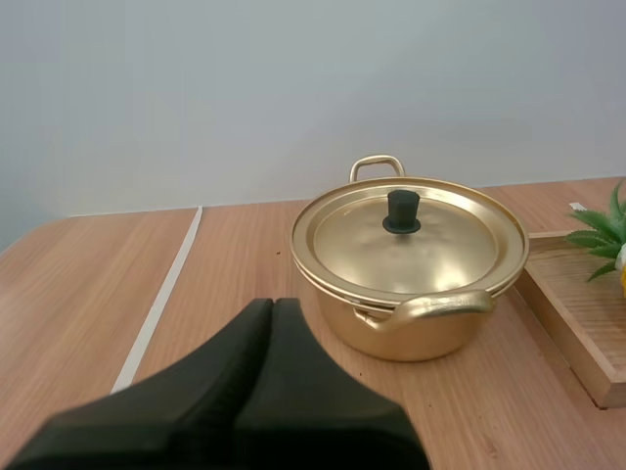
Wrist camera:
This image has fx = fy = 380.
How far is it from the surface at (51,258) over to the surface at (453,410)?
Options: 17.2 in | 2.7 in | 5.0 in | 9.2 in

17.2 in

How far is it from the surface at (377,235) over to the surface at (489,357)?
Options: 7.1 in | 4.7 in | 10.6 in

4.7 in

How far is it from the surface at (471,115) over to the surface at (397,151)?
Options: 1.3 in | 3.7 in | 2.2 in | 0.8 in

3.7 in

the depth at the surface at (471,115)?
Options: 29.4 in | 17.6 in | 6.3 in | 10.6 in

17.6 in

